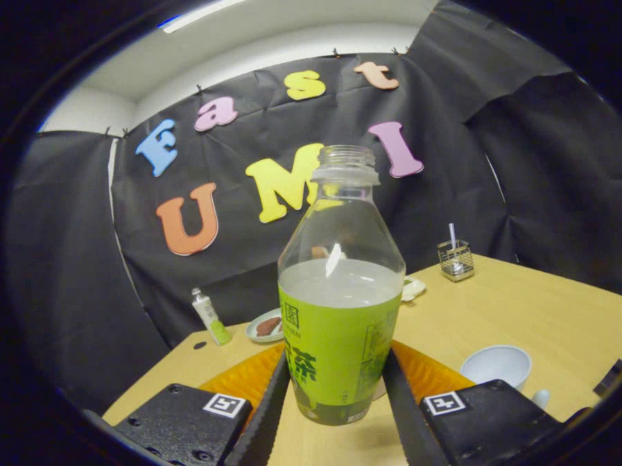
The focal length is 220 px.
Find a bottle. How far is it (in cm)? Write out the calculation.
Pixel: (340, 264)
Endpoints: (278, 285), (403, 285)
Size in the image = 403 - 278 = 125 px
True size ~ 5.7 cm
Depth = focal length * true size / size in the image = 220 * 5.7 / 125 = 10.0 cm
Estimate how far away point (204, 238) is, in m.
0.751
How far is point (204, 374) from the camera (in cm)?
37.8
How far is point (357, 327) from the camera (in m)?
0.090
